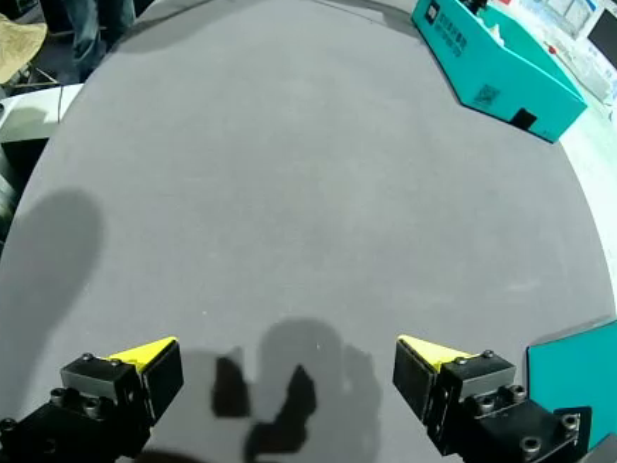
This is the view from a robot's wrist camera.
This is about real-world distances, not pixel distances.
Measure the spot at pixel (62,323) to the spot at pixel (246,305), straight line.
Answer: around 18.0 centimeters
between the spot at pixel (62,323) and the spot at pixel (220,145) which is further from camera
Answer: the spot at pixel (220,145)
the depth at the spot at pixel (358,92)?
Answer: around 39.6 centimeters
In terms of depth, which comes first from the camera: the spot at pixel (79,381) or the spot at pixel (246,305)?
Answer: the spot at pixel (79,381)
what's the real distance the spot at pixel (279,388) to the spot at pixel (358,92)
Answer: around 38.3 centimeters
